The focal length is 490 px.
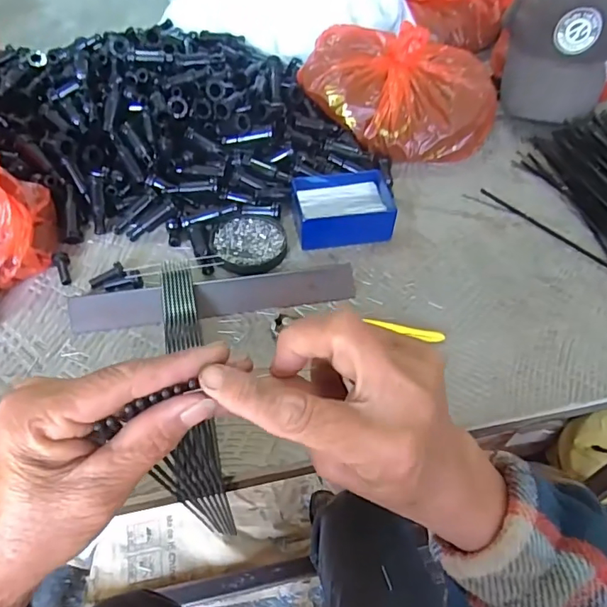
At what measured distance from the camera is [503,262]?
0.56 meters

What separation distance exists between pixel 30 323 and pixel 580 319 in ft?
1.85

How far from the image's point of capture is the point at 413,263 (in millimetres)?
564

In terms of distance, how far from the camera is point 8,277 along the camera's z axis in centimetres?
48.7

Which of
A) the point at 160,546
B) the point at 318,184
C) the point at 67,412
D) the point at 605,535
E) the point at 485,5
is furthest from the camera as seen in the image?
the point at 160,546

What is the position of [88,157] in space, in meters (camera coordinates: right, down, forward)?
(-0.253, -0.172, 0.577)

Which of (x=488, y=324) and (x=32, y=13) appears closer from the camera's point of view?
(x=488, y=324)

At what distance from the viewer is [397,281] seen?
1.770 feet

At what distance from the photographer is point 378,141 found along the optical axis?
65.7 cm

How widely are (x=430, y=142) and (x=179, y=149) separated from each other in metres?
0.33

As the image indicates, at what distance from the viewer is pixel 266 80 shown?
67.0cm

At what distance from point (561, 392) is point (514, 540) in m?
0.26

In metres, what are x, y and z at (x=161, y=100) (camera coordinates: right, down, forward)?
(-0.174, -0.248, 0.596)

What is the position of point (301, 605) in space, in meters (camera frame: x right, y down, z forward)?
(-0.005, 0.622, 1.007)

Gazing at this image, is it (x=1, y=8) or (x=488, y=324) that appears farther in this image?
(x=1, y=8)

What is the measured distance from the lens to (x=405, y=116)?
650mm

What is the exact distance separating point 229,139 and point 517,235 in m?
0.38

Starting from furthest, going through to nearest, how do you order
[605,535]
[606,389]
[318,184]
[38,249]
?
[318,184] > [38,249] > [606,389] > [605,535]

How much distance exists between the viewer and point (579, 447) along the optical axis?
1042mm

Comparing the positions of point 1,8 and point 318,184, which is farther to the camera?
point 1,8

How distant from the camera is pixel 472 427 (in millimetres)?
432

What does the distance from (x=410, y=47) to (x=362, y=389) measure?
62.0 cm

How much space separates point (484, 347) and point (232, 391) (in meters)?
0.36
